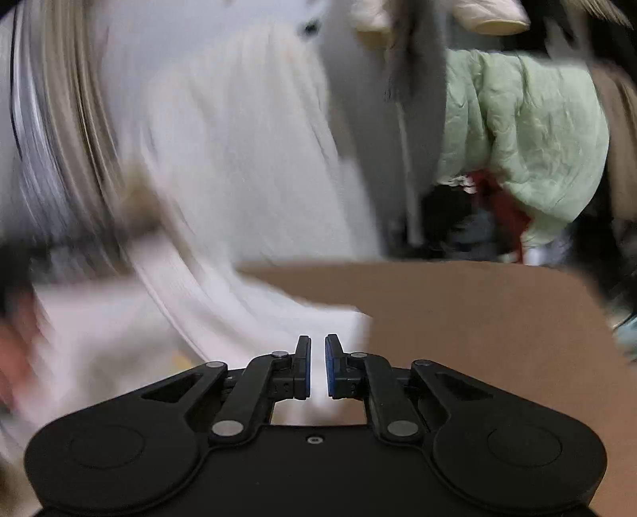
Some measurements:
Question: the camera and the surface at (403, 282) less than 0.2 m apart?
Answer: no

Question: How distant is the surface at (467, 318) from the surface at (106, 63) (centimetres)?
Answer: A string stretched from the surface at (106, 63) to the surface at (467, 318) would measure 176.8 cm.

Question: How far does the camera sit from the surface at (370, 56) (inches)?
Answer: Along the camera's viewing axis, the surface at (370, 56) is 25.1 in out.

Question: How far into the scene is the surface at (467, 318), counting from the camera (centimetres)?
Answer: The surface at (467, 318) has a depth from the camera of 32.2 cm.

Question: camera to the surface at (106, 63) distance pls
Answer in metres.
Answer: From the viewpoint of this photo, the surface at (106, 63) is 0.931 m away.

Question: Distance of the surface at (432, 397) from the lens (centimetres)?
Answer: The depth of the surface at (432, 397) is 7.1 cm.

